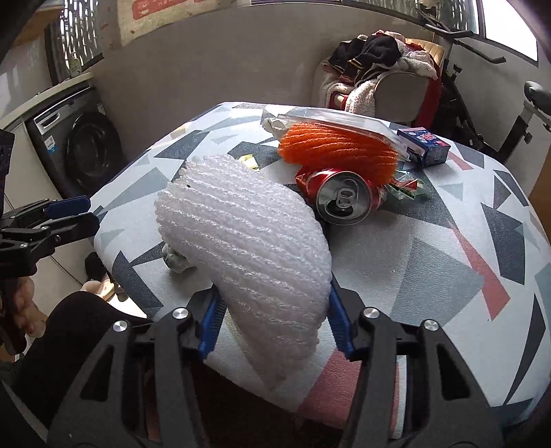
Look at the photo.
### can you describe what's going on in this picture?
black gripper fingers are in front of a surface with a grey, white and red geometric pattern, with a big crinkly white thing right up close. behind it there's a pile of stuff including a bumpy orange thing, a red can and a small box. in the background there's a front-loading washer, a chair heaped with clothes and what looks like an exercise bike.

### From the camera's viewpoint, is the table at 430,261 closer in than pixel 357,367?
Nope

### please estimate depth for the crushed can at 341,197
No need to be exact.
18 centimetres

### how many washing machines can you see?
just one

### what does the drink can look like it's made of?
it looks like it's made of metal.

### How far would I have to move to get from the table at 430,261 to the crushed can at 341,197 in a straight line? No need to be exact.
12 centimetres

